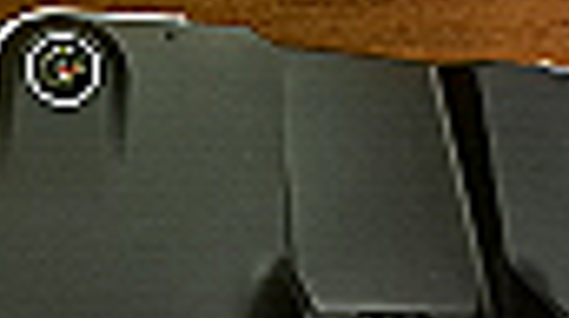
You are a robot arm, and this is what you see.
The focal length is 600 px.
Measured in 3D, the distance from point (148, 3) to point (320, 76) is twelve inches.
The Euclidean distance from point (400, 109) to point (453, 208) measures four inches.
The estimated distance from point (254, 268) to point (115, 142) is five inches.
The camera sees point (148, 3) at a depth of twenty-nine inches.
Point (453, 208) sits twenty-two inches from the camera.
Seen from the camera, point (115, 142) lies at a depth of seventeen inches.
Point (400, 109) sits twenty-two inches from the camera.
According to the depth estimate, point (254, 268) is seventeen inches from the camera.
